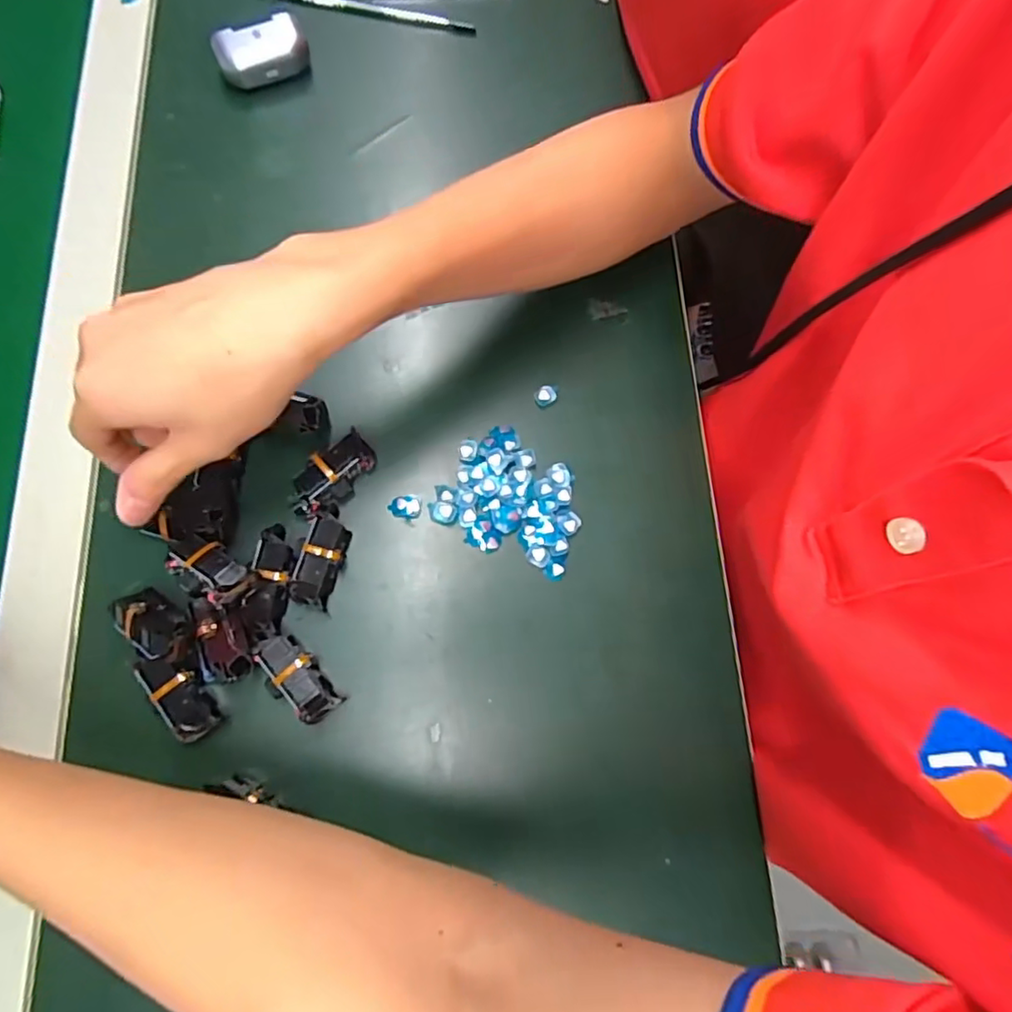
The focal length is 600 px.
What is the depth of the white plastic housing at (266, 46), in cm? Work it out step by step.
Edges: (218, 65), (306, 39)
Physical size: about 6.1 cm
Size in the image = sqrt((306 - 218)^2 + (65 - 39)^2) = 92 px
Distance = focal length * physical size / size in the image = 600 * 6.1 / 92 = 39.8 cm
